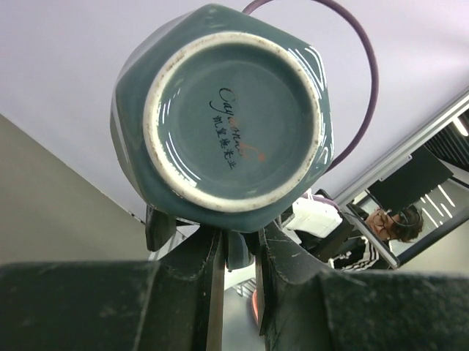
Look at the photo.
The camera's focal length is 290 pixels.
need width of the mug located at x=222, y=126
around 6.3 centimetres

